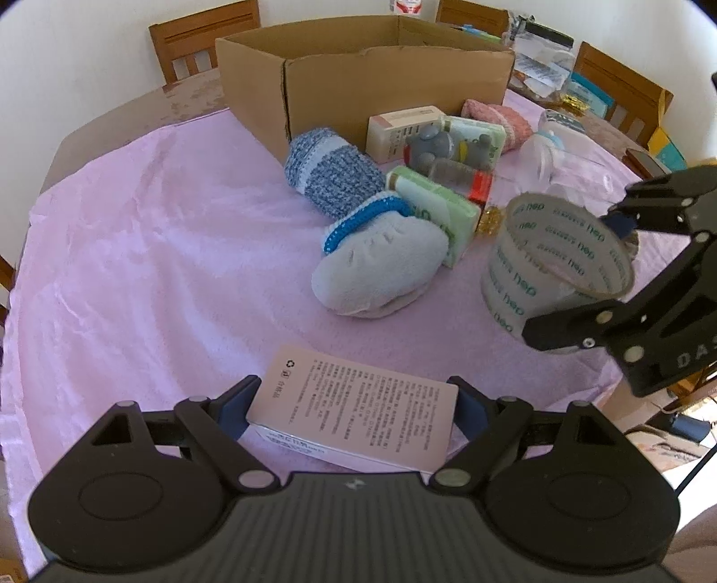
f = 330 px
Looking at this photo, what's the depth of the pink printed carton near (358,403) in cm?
12.5 cm.

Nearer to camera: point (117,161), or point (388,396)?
Point (388,396).

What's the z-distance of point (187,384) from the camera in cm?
16.6 cm.

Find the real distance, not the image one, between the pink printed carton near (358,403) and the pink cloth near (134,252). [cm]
21.5 cm.

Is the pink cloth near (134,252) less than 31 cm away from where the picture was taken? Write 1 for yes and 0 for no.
1

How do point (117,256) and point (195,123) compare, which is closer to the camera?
Point (117,256).

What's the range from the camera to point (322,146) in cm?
22.6 cm.

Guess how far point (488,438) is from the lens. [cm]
7.3 cm.

